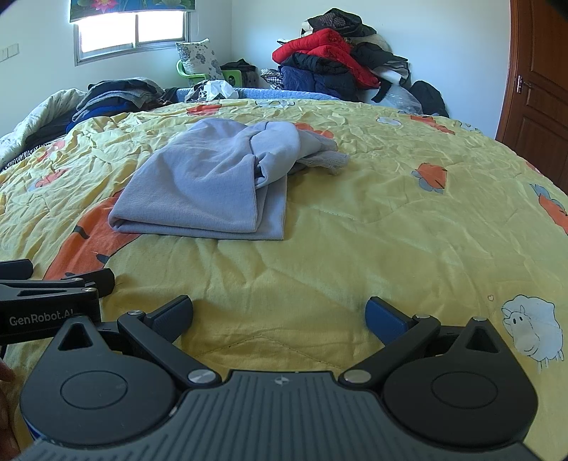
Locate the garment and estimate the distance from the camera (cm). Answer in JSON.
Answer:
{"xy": [210, 188], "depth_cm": 20.9}

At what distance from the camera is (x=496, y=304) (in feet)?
0.44

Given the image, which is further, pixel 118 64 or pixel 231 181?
pixel 118 64

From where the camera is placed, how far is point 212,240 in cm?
18.8

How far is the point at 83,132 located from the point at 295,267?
62.5 cm

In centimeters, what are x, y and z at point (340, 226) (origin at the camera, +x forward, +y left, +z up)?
(20.2, -4.7, 0.9)

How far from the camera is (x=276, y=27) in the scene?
1.89m

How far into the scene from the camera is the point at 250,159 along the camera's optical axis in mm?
215

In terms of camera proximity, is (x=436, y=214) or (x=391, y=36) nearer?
(x=436, y=214)

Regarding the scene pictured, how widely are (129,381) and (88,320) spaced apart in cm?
4.1

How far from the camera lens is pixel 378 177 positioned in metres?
0.28

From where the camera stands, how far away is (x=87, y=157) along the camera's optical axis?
35.0 centimetres

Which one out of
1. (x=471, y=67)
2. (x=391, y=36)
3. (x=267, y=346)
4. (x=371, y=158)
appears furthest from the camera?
(x=391, y=36)

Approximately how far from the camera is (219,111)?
56.0 cm

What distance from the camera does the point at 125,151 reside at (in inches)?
13.64

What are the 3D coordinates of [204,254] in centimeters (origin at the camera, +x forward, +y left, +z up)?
(17.7, 5.2, -1.2)

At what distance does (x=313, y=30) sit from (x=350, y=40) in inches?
9.92

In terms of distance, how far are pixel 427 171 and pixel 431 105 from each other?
164.5 cm
